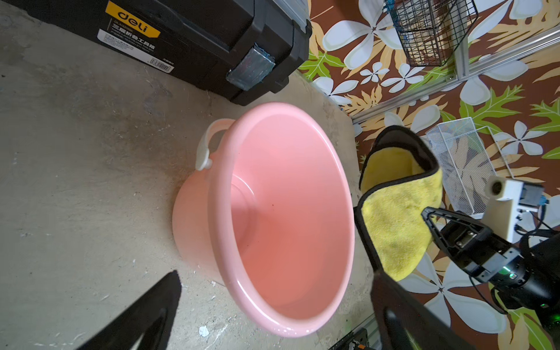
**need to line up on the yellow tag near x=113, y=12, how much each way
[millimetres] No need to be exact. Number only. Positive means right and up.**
-181, +138

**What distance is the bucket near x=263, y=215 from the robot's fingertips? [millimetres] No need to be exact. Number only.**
266

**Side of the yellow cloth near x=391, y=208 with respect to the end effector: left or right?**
right

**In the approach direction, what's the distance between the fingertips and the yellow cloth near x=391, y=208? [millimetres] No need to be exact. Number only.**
189

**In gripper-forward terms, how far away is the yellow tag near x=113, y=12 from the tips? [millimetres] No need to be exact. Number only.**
205

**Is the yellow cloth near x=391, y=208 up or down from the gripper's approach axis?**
down

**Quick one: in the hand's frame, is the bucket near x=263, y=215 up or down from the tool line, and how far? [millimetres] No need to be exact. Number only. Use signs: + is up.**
-140

